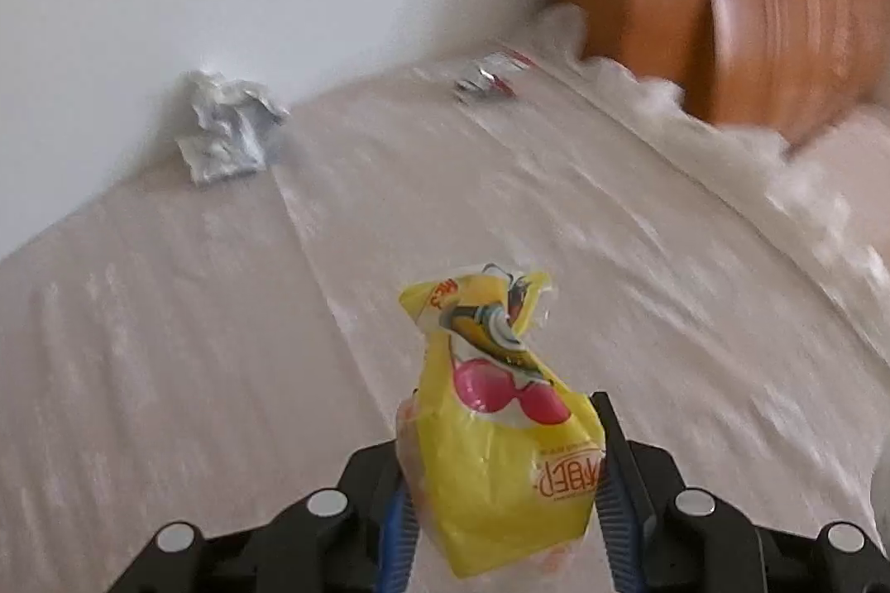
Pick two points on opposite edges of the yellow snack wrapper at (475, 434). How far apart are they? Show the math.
Actual size ≈ 3.5 cm
Edges: (399, 461), (586, 397)
Size in pixels = sqrt((586 - 399)^2 + (461 - 397)^2) = 198 px
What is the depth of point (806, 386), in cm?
27.3
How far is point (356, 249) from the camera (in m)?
0.30
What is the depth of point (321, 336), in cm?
26.3
